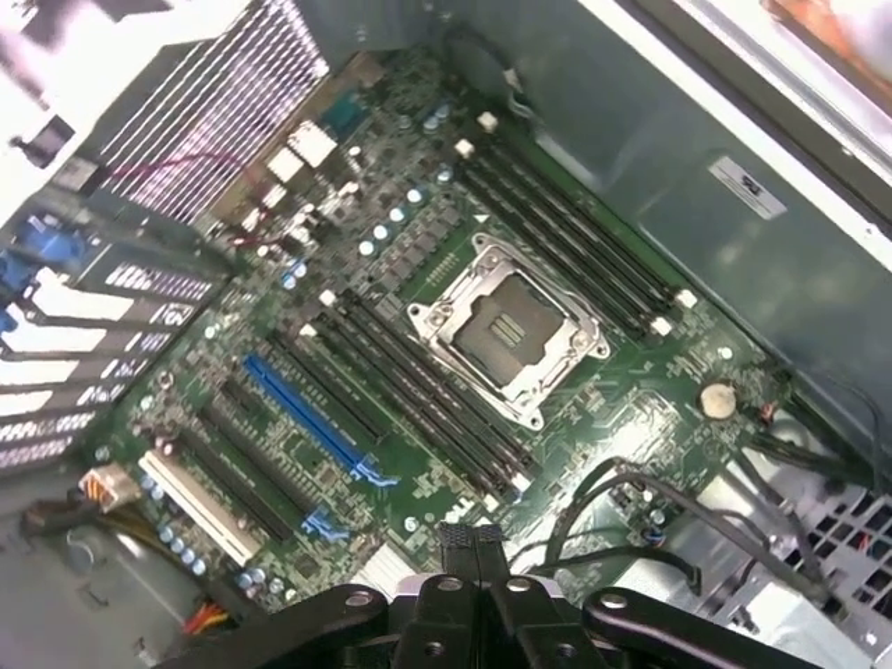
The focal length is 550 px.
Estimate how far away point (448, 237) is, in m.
0.320
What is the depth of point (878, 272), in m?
0.176
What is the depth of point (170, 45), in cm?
18.1
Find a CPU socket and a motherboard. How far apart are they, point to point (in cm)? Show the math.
CPU socket: at (506, 328), depth: about 31.7 cm
Motherboard: at (441, 331), depth: about 31.2 cm
Offset across the image: about 3.8 cm
Depth offset = 31.7 - 31.2 = 0.5 cm
Total distance = sqrt(offset across the image^2 + depth offset^2) = sqrt(3.8^2 + 0.5^2) = 3.8 cm
